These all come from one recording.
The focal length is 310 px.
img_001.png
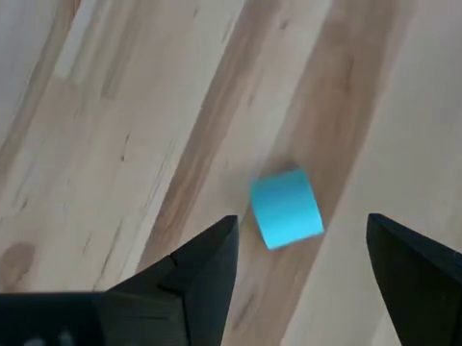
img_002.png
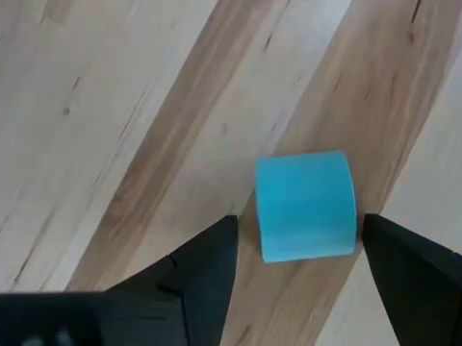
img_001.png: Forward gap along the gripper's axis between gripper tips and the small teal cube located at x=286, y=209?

It's 4.2 centimeters.

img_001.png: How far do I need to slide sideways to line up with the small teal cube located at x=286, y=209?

It comes to 0.6 centimeters left.

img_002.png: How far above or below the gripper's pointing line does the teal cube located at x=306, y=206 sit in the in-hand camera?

1.3 centimeters up.

